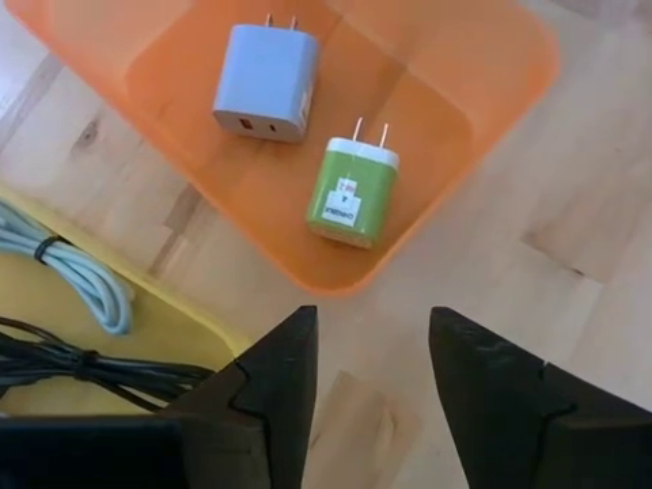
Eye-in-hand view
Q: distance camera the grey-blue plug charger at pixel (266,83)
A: 19.7 cm
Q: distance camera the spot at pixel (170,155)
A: 22.4 cm
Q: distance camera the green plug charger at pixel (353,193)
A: 17.9 cm
